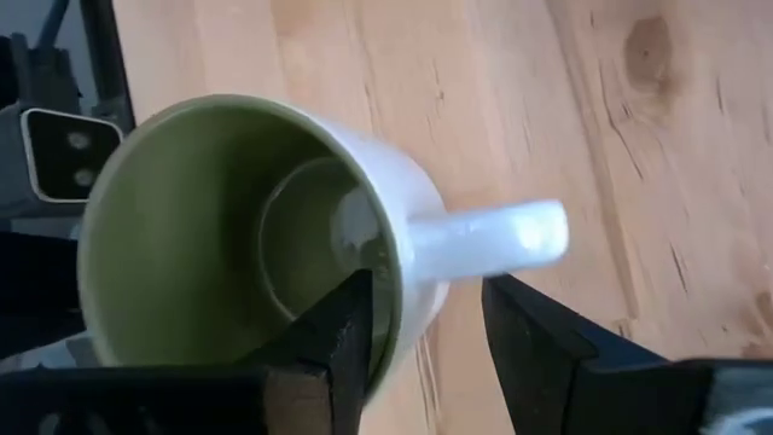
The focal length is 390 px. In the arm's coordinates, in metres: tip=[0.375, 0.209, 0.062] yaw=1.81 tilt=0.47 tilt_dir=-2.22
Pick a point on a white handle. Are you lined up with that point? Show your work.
White handle: pixel (489, 236)
Going straight down, the gripper lands at: (430, 284)
Error right in the picture ≈ 0.017 m
Error up in the picture ≈ 0.014 m
Picture right, in the arm's axes = (cos(yaw), sin(yaw)) = (cos(1.81), sin(1.81)) = (-0.237, 0.972)
Picture up, in the arm's axes = (-sin(yaw), cos(yaw)) = (-0.972, -0.237)
Move = error right × picture right + error up × picture up = 0.017 × (-0.237, 0.972) + 0.014 × (-0.972, -0.237) = (-0.018, 0.013) m
New position = tip + move = (0.375, 0.209) + (-0.018, 0.013) = (0.357, 0.222) m
Length of the move = √((-0.018)² + 0.013²) = 0.022 m
Lined up (within 0.02 m)? 0.022 ≥ 0.02, so no
